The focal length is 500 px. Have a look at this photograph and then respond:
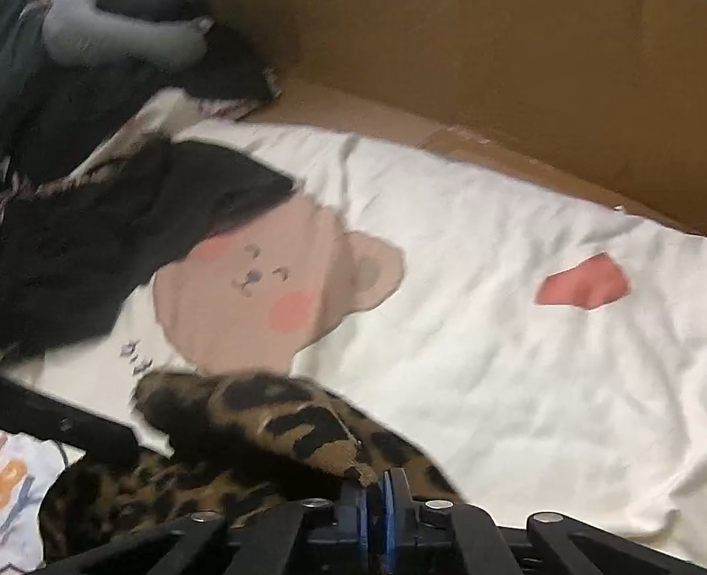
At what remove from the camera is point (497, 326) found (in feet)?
1.085

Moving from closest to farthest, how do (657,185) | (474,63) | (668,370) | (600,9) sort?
(668,370), (600,9), (657,185), (474,63)

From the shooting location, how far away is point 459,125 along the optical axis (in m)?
0.568

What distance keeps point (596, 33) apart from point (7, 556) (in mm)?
612

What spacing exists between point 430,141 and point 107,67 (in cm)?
44.6

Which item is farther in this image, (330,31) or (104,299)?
(330,31)

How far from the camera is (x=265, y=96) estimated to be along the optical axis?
701 mm

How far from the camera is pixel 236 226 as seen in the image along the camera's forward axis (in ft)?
1.459

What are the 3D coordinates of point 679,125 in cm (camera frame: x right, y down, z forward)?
(27.3, -14.9, 35.1)

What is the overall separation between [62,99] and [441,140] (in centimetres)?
50.3

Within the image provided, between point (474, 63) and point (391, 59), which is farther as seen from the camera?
point (391, 59)

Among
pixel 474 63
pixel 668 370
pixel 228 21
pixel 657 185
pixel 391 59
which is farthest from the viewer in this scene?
pixel 228 21

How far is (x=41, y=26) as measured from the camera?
0.597 m

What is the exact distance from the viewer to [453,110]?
1.850ft

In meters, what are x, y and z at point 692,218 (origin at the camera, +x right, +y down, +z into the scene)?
(0.307, -0.075, 0.386)

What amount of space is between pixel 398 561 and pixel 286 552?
0.027 meters

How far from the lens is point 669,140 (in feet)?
1.207

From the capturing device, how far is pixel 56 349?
0.382 m

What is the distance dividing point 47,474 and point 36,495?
0.018 metres

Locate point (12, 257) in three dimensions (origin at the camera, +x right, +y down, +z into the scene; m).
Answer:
(-0.317, -0.039, 0.394)

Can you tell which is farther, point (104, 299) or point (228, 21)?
point (228, 21)

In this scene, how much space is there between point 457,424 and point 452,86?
0.409 meters

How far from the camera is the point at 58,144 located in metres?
0.553
